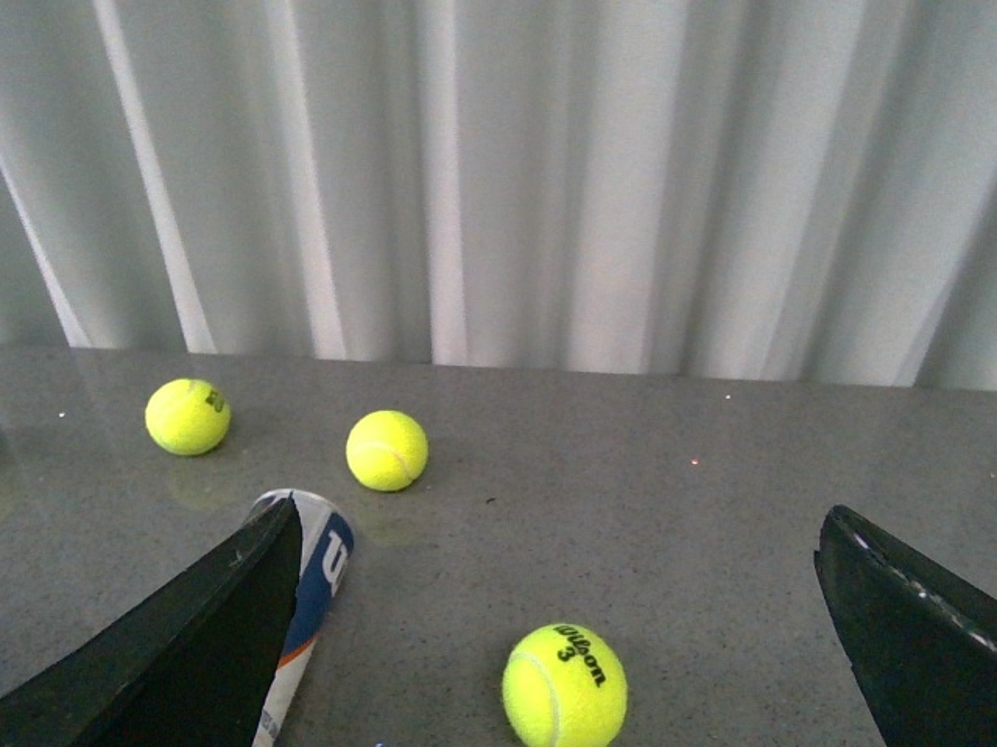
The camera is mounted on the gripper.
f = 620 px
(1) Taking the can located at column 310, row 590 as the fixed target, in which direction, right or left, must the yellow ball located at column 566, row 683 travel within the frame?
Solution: left
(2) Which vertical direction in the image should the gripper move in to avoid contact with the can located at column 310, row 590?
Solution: up
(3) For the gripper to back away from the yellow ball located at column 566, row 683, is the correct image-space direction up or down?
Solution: up
